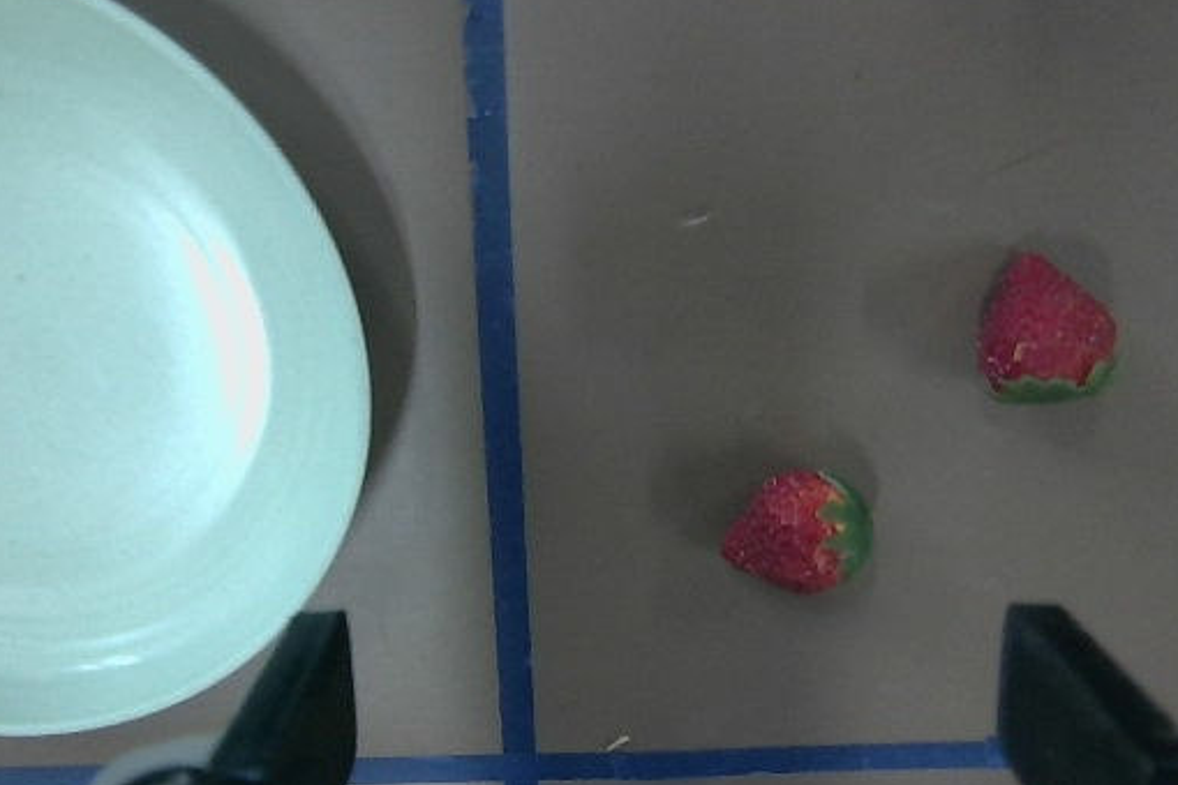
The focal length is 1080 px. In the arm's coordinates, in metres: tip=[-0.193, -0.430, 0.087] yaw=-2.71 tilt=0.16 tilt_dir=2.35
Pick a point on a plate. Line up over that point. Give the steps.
Plate: at (102, 352)
Going straight down, the gripper lands at: (622, 346)
Offset right in the picture ≈ -0.133 m
Offset up in the picture ≈ 0.002 m
Picture right, in the arm's axes = (cos(yaw), sin(yaw)) = (cos(-2.71), sin(-2.71)) = (-0.908, -0.418)
Picture up, in the arm's axes = (-sin(yaw), cos(yaw)) = (0.418, -0.908)
Move = offset right × picture right + offset up × picture up = -0.133 × (-0.908, -0.418) + 0.002 × (0.418, -0.908) = (0.122, 0.054) m
Goal = tip + move = (-0.193, -0.430) + (0.122, 0.054) = (-0.071, -0.376) m
Length of the move = √(0.122² + 0.054²) = 0.133 m
Lined up before the move (within 0.02 m)? 0.133 ≥ 0.02, so no
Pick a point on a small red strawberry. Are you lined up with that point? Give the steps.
Small red strawberry: at (800, 536)
Going straight down, the gripper lands at: (622, 346)
Offset right in the picture ≈ 0.042 m
Offset up in the picture ≈ -0.041 m
Picture right, in the arm's axes = (cos(yaw), sin(yaw)) = (cos(-2.71), sin(-2.71)) = (-0.908, -0.418)
Picture up, in the arm's axes = (-sin(yaw), cos(yaw)) = (0.418, -0.908)
Move = offset right × picture right + offset up × picture up = 0.042 × (-0.908, -0.418) + (-0.041) × (0.418, -0.908) = (-0.055, 0.020) m
Goal = tip + move = (-0.193, -0.430) + (-0.055, 0.020) = (-0.248, -0.410) m
Length of the move = √((-0.055)² + 0.020²) = 0.059 m
Lined up (within 0.02 m)? 0.059 ≥ 0.02, so no
